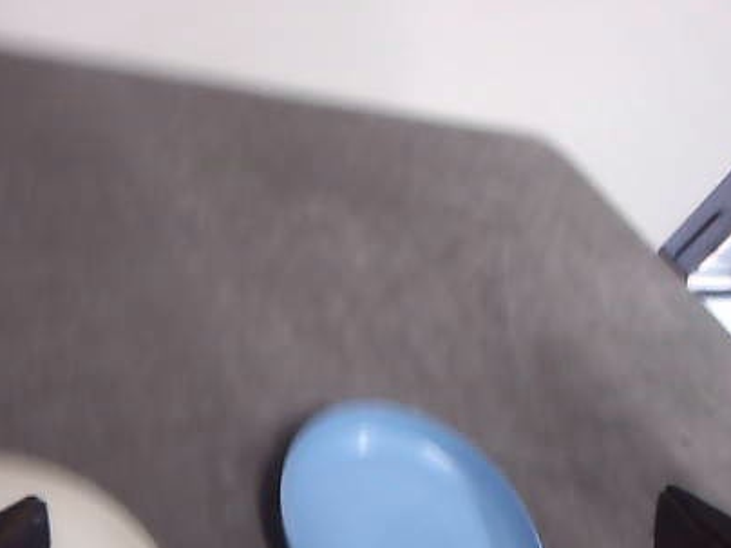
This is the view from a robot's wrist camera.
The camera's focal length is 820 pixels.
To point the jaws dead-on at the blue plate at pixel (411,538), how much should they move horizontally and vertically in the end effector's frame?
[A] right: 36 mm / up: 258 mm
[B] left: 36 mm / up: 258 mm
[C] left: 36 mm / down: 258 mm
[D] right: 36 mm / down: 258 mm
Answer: D
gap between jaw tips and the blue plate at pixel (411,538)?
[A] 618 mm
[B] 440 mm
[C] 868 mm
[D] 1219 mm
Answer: B
